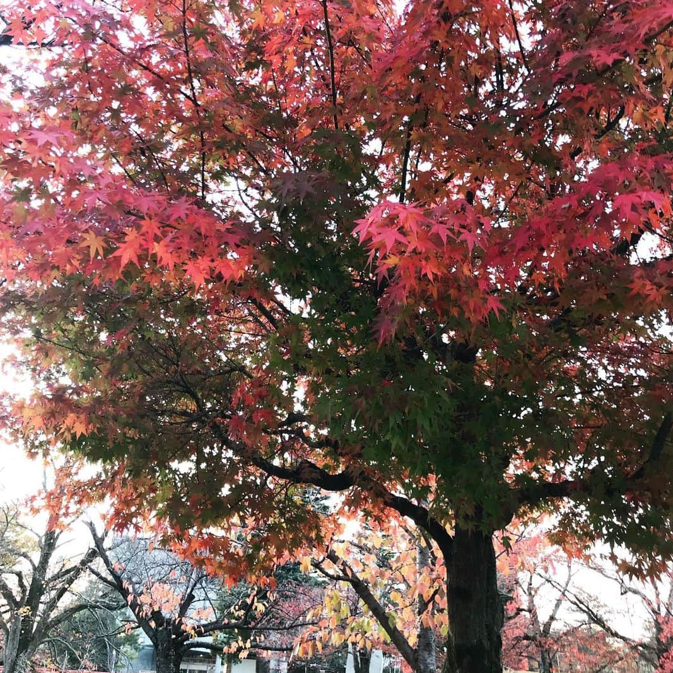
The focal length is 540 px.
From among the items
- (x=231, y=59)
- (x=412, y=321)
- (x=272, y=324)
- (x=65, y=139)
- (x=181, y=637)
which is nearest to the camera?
(x=65, y=139)

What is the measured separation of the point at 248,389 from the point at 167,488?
1715 mm

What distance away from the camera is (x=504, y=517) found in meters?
4.82

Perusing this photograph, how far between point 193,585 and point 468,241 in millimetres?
12317

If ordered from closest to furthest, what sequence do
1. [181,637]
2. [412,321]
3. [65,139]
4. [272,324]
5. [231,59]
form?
[65,139] → [412,321] → [231,59] → [272,324] → [181,637]

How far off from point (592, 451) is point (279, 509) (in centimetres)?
332

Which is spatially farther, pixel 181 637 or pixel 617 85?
pixel 181 637

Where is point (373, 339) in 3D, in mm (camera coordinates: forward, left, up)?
(4000, -278, -21)

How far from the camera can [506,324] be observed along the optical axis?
398cm

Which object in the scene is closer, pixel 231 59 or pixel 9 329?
pixel 231 59

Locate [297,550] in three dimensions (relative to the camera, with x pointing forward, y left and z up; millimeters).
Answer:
(6426, 469, -2570)

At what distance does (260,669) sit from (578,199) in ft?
101

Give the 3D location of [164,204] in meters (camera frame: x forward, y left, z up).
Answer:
(3.22, 1.03, 0.79)

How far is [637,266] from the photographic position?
3639 mm

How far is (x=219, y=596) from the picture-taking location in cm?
1906

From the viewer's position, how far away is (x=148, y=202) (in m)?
3.01

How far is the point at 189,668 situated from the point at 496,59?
34049 millimetres

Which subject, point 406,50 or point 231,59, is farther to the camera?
point 231,59

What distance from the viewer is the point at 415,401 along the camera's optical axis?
3.65 m

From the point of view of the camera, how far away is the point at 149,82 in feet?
13.2

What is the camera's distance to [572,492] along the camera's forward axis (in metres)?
4.81

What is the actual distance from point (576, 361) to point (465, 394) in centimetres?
167

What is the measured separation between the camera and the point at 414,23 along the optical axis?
124 inches
